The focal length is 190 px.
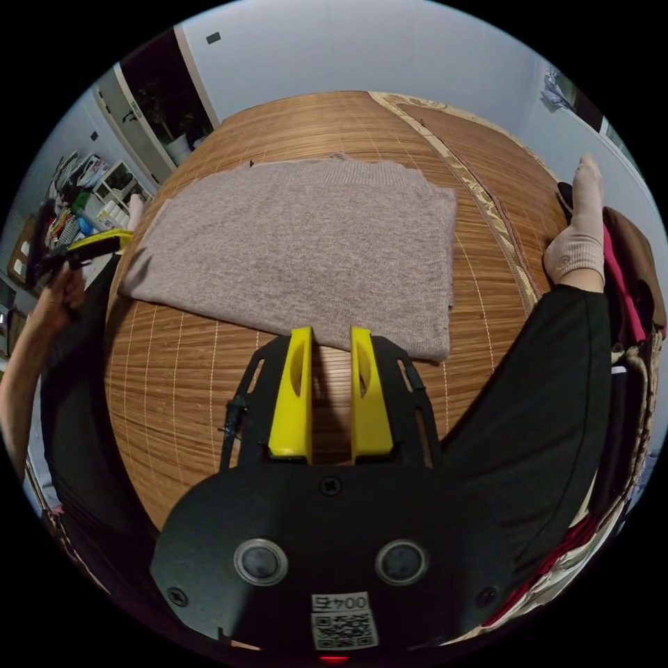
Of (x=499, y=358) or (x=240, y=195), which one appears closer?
(x=499, y=358)

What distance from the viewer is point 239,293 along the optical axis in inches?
10.66

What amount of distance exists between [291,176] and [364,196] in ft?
0.593

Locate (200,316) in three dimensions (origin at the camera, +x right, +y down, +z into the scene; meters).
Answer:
(-0.231, -0.039, 0.285)

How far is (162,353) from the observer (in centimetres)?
27.7

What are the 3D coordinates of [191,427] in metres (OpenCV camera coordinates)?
(-0.231, 0.141, 0.241)

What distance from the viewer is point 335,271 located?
10.39 inches

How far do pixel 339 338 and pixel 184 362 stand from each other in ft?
0.864

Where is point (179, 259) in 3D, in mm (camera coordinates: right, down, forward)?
(-324, -164, 305)

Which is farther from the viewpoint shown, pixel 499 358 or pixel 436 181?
pixel 436 181

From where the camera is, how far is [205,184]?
370 millimetres

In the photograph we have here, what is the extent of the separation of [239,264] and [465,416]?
41.0 cm

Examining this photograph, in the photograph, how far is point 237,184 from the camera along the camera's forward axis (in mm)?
345

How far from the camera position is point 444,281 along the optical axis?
0.236m

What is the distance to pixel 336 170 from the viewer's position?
326 millimetres

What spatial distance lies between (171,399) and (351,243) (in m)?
0.394

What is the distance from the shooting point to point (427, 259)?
25.4 centimetres

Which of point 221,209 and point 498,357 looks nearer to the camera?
point 498,357

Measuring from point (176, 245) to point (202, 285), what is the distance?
176 millimetres

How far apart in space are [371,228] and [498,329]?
0.841ft

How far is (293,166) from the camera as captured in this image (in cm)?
34.3
